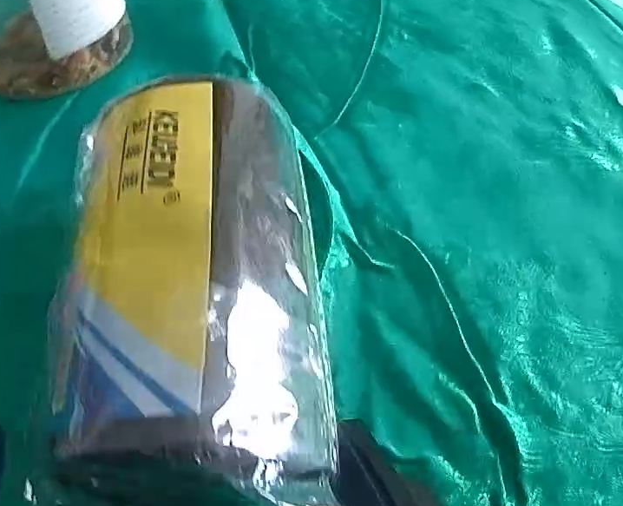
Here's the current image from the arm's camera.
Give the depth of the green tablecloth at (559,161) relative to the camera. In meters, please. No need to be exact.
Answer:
0.21 m.
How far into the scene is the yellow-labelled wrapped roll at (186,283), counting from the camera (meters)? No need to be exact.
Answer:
0.10 m.
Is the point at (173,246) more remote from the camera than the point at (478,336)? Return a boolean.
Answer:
False
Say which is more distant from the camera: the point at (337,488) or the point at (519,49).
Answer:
The point at (519,49).
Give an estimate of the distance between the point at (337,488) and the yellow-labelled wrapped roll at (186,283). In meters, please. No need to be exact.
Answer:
0.05 m.
